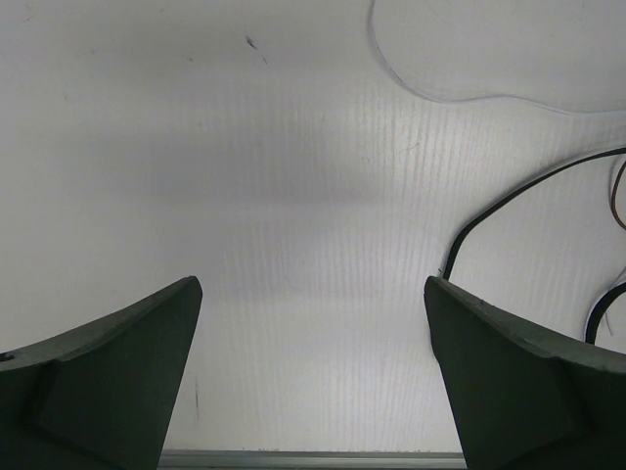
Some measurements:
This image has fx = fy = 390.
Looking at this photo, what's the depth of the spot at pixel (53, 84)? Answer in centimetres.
I'd say 21.1 centimetres.
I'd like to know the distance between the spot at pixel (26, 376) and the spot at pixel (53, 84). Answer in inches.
My estimate is 8.1 inches.
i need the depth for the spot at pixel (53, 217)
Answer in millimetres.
Its depth is about 233 millimetres.
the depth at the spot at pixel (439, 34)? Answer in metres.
Maybe 0.197 metres.
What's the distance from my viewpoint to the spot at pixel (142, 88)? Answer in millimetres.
It's about 210 millimetres away.
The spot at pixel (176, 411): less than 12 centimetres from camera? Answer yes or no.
No.
